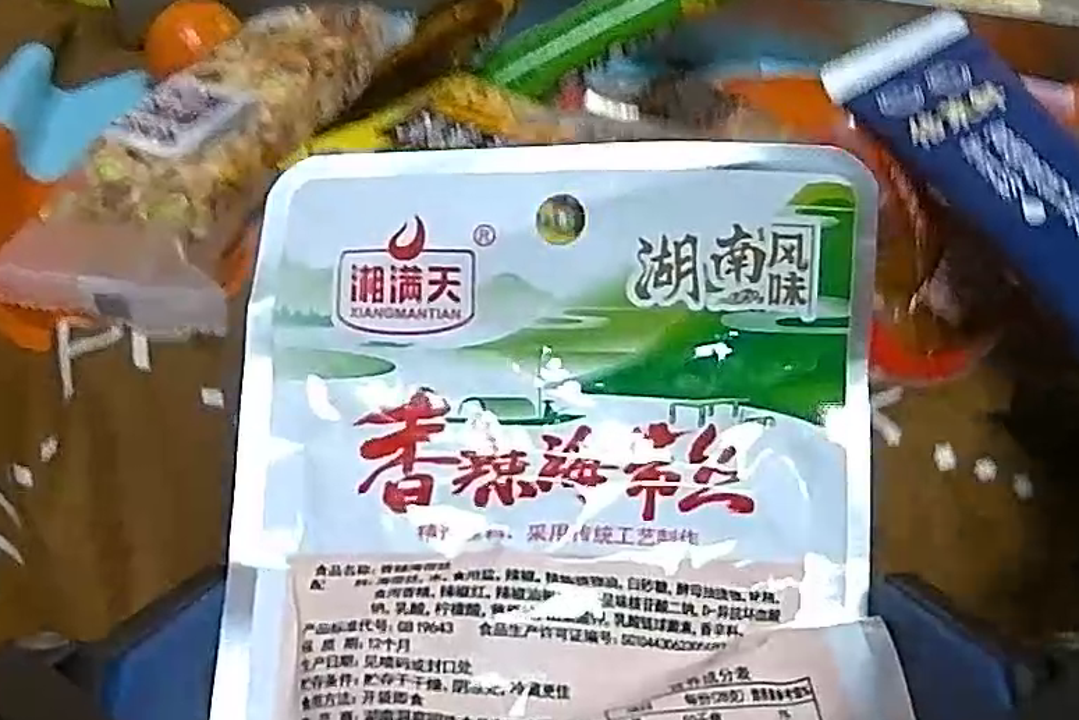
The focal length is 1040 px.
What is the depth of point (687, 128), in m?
0.258
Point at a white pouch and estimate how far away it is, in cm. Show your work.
Location: (554, 428)
Edges: (233, 515), (870, 505)
Apparent span = √((870 − 233)² + (515 − 505)²) = 637 px
Actual span ≈ 9.2 cm
Depth = focal length × actual span / apparent span = 1040 × 9.2 / 637 = 15.0 cm
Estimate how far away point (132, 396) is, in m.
0.180
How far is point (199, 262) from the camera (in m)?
0.196
